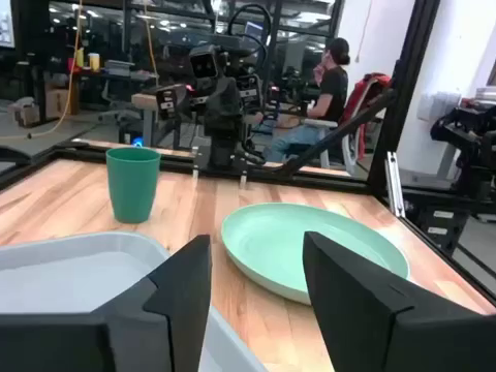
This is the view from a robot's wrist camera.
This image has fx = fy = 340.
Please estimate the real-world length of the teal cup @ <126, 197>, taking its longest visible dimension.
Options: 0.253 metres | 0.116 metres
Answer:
0.116 metres
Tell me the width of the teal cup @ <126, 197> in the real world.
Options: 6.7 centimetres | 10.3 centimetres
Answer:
6.7 centimetres
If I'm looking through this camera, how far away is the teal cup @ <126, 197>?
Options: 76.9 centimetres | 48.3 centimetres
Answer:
48.3 centimetres
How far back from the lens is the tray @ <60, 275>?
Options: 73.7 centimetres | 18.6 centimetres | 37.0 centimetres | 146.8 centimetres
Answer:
37.0 centimetres
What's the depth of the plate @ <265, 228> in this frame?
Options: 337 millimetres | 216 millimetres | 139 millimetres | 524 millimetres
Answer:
524 millimetres
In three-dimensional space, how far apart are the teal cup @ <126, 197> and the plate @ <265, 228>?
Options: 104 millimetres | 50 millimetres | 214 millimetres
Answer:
214 millimetres
